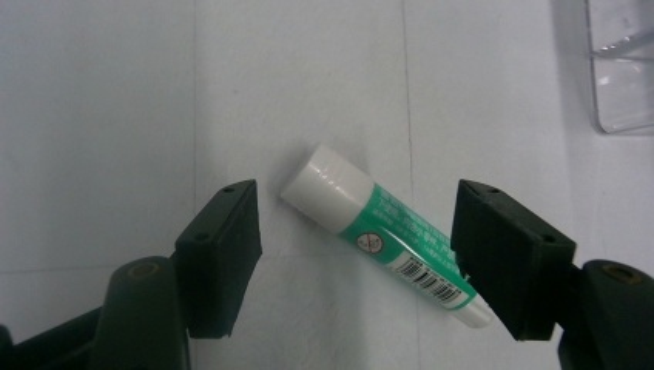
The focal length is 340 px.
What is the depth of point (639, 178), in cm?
18.5
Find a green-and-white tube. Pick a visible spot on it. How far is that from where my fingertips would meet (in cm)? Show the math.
Where the fingertips would meet: pixel (352, 204), depth ≈ 11.2 cm
Green-and-white tube: pixel (389, 232), depth ≈ 12.0 cm
Ahead = object depth − fingertip depth = 12.0 − 11.2 = 0.8 cm
Right of the fingertips ≈ 1.4 cm
Down from the fingertips ≈ 1.0 cm
Straight-line distance = √(ahead² + right² + down²) = √(0.8² + 1.4² + 1.0²) = 1.9 cm
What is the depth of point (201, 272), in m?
0.066
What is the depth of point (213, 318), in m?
0.068
